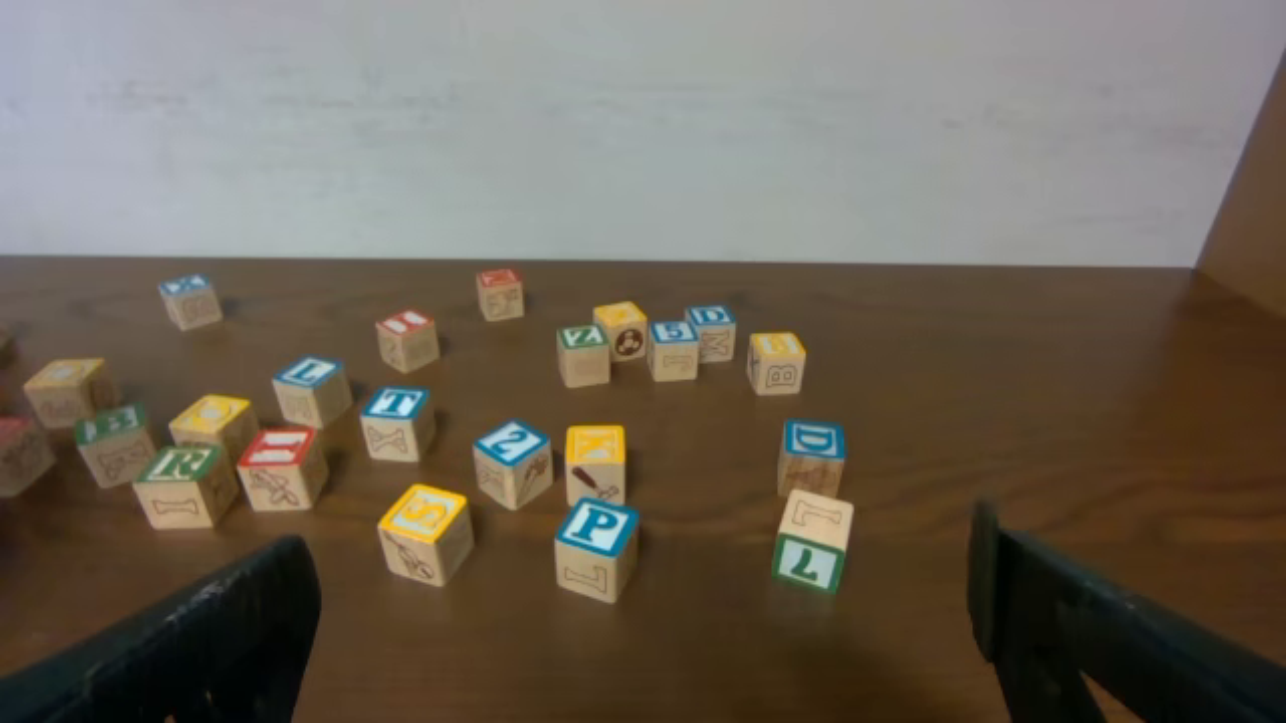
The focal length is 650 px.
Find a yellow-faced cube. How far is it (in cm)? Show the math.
Location: (774, 360)
Edges: (776, 334), (776, 394)
Size in the image = 394 - 334 = 60 px
Actual size: about 4.0 cm
Depth = focal length * actual size / size in the image = 650 * 4.0 / 60 = 43.3 cm
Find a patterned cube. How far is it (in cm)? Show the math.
Location: (511, 452)
Edges: (494, 430), (533, 495)
Size in the image = sqrt((533 - 494)^2 + (495 - 430)^2) = 76 px
Actual size: about 4.0 cm
Depth = focal length * actual size / size in the image = 650 * 4.0 / 76 = 34.2 cm
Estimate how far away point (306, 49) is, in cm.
52.9
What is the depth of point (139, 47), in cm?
52.6
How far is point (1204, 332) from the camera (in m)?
0.53
